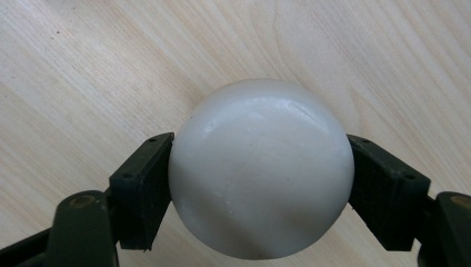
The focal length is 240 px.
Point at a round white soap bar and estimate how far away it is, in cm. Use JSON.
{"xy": [260, 165], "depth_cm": 7.6}
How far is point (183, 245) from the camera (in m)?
0.17
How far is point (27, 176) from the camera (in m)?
0.15
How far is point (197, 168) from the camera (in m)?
0.08
